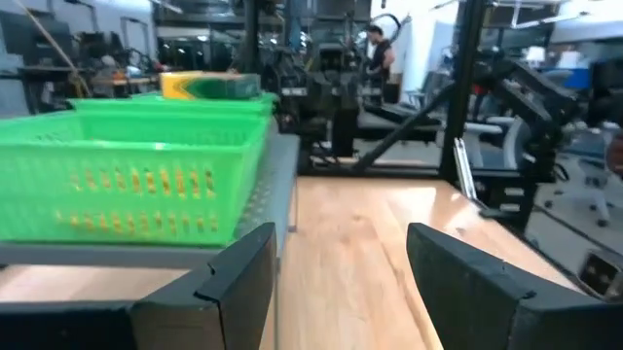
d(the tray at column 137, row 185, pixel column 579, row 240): 2.905m
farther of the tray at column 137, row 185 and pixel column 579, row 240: Pixel column 579, row 240
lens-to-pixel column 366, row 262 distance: 0.433m
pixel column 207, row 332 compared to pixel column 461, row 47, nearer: Pixel column 207, row 332
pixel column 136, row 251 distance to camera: 0.166m
